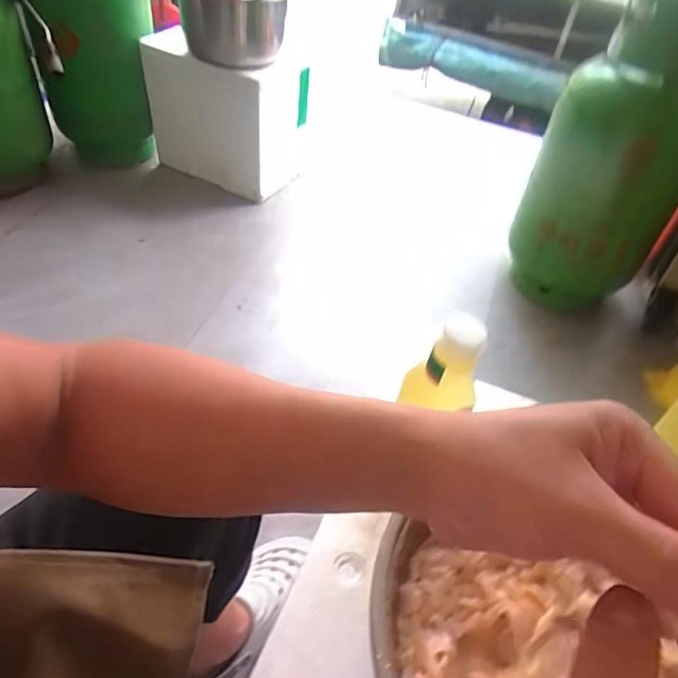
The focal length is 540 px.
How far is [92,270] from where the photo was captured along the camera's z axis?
1477 mm

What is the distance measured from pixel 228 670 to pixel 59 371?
22.41 inches

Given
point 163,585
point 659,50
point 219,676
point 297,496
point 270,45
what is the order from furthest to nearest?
point 270,45 > point 659,50 > point 219,676 > point 163,585 > point 297,496

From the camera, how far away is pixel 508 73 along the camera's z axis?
2361 mm

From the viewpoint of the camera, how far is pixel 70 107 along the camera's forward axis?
5.021ft

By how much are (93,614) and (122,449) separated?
0.15m

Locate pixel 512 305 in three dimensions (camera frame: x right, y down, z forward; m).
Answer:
(0.453, -0.089, 1.420)

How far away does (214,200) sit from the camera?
1.64 m

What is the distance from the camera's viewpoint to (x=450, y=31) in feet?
7.68

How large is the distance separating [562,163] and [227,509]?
1125 millimetres

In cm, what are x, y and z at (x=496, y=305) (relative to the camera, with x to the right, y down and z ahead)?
(41.9, -9.1, 144.6)

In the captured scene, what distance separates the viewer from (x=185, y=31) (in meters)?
1.45

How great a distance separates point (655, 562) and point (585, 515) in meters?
0.03

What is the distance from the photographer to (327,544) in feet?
1.75

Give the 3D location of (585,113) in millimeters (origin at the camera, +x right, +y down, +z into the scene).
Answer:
(488, -447, 1069)

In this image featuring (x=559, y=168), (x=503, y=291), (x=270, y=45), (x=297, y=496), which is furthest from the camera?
(x=270, y=45)

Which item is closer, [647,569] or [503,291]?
[647,569]

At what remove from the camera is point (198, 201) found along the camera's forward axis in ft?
5.47

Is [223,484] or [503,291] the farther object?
[503,291]

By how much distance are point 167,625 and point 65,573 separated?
82 millimetres

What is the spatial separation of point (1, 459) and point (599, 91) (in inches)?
45.08

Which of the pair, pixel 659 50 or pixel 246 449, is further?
pixel 659 50

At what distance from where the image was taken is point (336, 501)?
26.9 centimetres
